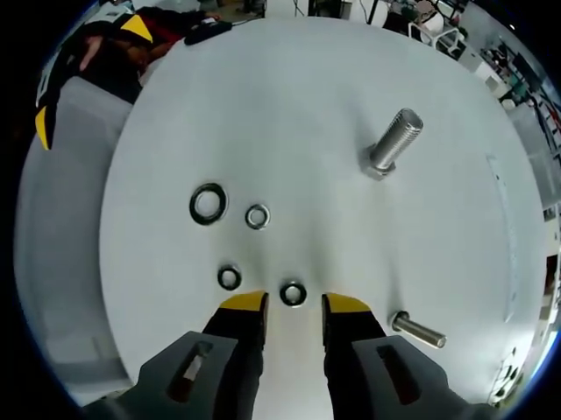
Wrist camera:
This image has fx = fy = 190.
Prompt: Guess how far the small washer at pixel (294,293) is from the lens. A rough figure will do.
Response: 124 mm

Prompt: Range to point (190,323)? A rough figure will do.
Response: 117 mm

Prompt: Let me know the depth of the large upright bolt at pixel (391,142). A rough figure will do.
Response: 105 mm

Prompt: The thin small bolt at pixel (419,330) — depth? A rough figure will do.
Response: 82 mm

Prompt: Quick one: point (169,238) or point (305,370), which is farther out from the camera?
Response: Point (169,238)

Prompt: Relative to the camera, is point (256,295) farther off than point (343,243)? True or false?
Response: False

